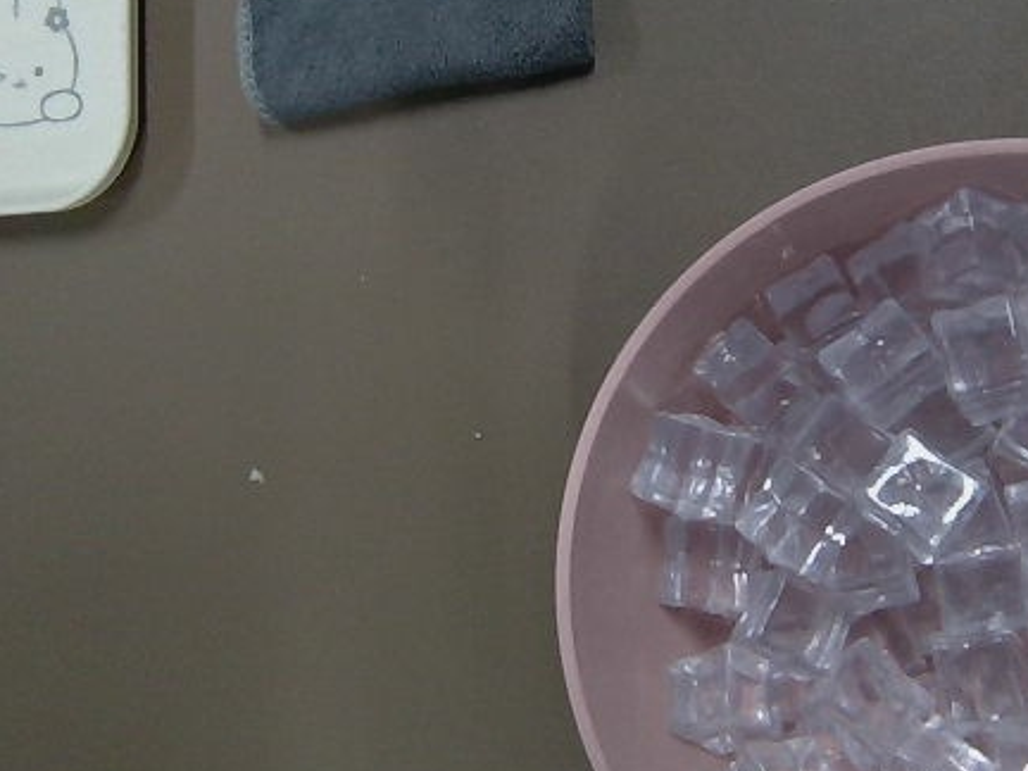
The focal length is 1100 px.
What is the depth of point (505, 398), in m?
0.37
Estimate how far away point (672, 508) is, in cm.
28.4
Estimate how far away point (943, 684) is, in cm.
28.5
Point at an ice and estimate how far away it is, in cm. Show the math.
Pixel: (700, 467)
Edges: (648, 449), (749, 487)
Apparent size = sqrt((749 - 648)**2 + (487 - 449)**2) = 108 px
True size ~ 2.9 cm
Distance = focal length * true size / apparent size = 1100 * 2.9 / 108 = 29.5 cm
